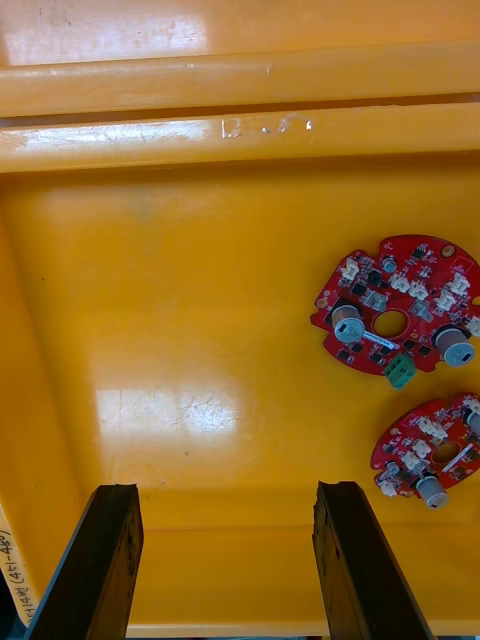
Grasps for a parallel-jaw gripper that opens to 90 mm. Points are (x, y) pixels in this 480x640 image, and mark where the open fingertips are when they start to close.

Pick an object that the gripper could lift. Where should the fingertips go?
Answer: [[314, 339], [375, 301]]

